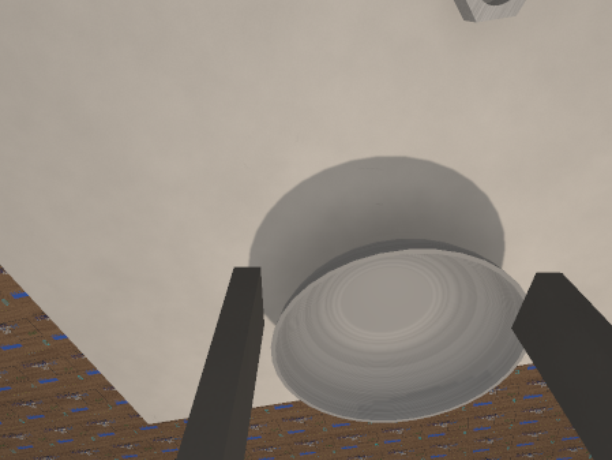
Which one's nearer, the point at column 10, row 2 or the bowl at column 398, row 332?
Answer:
The point at column 10, row 2
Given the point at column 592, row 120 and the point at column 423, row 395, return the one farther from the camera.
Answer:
The point at column 423, row 395
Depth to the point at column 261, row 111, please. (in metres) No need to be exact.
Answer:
0.21 metres
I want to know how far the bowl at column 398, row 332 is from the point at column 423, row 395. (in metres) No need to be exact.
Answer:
0.05 metres
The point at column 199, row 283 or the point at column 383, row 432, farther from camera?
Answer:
The point at column 383, row 432
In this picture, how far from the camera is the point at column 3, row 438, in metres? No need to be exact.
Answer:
1.65 metres
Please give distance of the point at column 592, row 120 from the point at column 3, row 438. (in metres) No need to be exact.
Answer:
2.33 metres
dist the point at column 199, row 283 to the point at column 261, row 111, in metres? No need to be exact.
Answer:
0.14 metres
